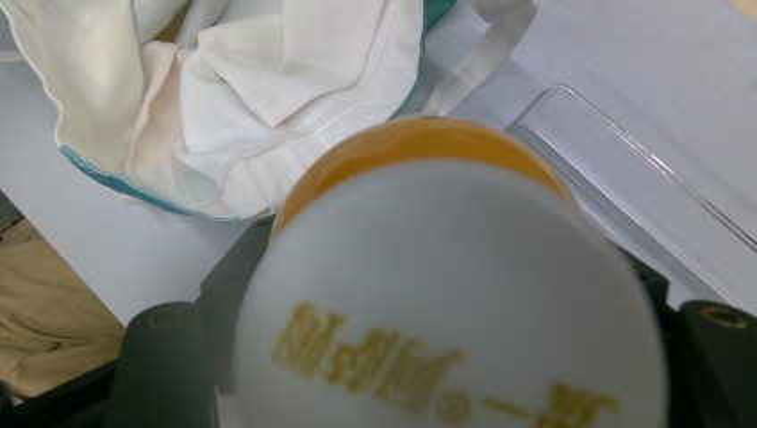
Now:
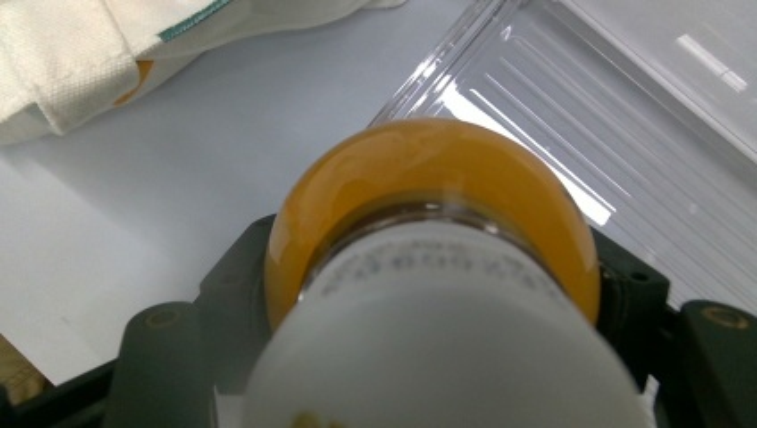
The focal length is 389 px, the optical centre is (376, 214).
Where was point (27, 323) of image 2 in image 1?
hidden
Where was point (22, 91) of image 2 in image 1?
[265, 202]
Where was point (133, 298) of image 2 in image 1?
hidden
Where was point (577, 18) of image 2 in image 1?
[543, 142]
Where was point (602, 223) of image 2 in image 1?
hidden
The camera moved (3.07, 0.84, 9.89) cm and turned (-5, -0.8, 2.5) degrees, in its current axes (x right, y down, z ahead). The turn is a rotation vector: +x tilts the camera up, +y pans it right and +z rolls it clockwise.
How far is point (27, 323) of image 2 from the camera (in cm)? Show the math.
In image 1: hidden, so can't triangulate
Estimated depth ≈ 23.3 cm
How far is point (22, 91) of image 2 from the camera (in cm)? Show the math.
In image 1: (265, 202)
Lens distortion: small
Without the rotation = (265, 202) rotated by (5, 0.8, -2.5) degrees = (269, 173)
Parallax in x = 269 − 22 = 247 px
Pixels from centre = 269 − 376 = -107 px
Depth = (focal length × move right − pixels from centre × move ahead) / parallax = (389 × 3.07 − (-107) × 9.89) / 247 = (1194.23 − (-1058.23)) / 247 = 2252.46 / 247 = 9.1 cm
